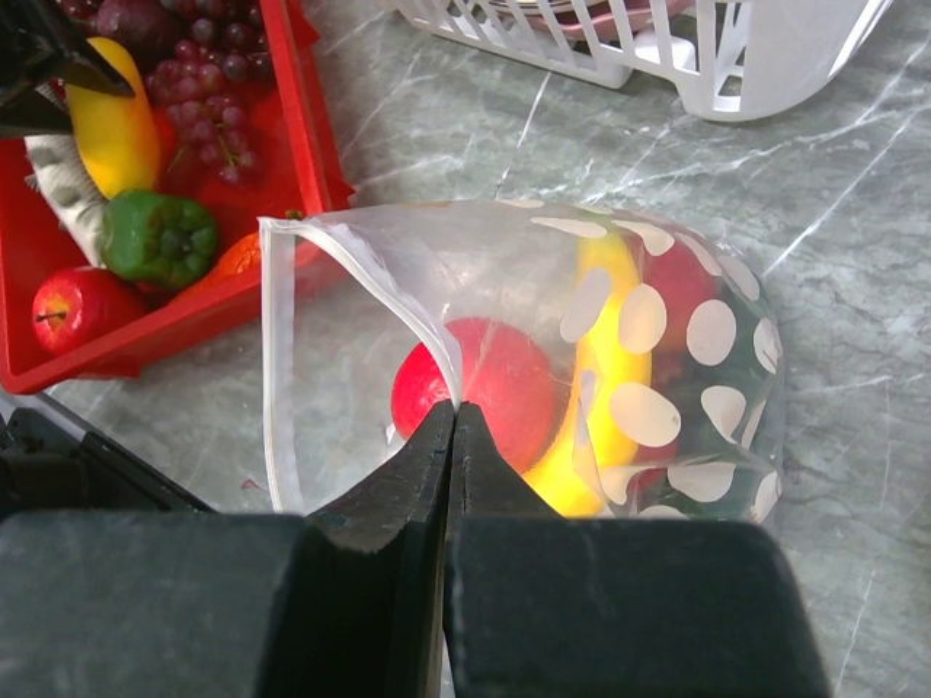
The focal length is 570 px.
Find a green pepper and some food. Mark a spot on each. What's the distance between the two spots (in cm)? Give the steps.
Green pepper: at (160, 239), depth ≈ 41.4 cm
Food: at (82, 304), depth ≈ 42.0 cm
Gap across the image ≈ 7.8 cm
Depth gap = 42.0 − 41.4 = 0.6 cm
Straight-line distance = √(gap across the image² + depth gap²) = √(7.8² + 0.6²) = 7.8 cm
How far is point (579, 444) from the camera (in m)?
0.21
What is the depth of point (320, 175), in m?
0.36
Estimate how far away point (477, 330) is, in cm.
18.0
